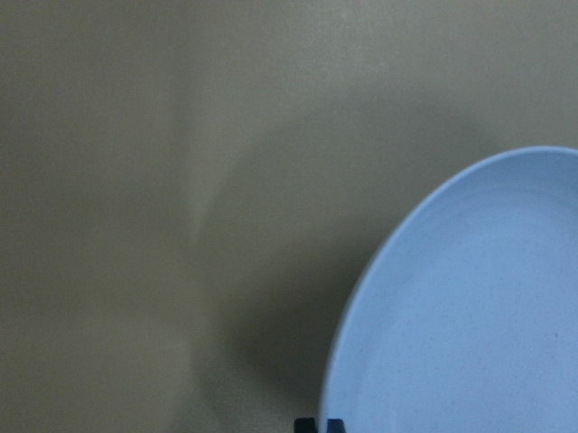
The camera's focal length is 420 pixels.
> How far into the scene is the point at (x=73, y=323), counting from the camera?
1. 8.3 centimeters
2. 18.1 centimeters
2.
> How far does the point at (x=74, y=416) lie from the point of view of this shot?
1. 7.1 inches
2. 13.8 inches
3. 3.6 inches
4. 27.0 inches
1.
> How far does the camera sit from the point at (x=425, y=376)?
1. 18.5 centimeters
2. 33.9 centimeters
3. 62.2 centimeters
1.
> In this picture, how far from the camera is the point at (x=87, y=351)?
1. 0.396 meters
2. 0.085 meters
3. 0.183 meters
3.
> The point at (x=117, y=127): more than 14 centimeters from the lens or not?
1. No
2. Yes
2.
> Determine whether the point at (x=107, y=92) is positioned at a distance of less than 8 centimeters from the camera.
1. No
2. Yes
1.
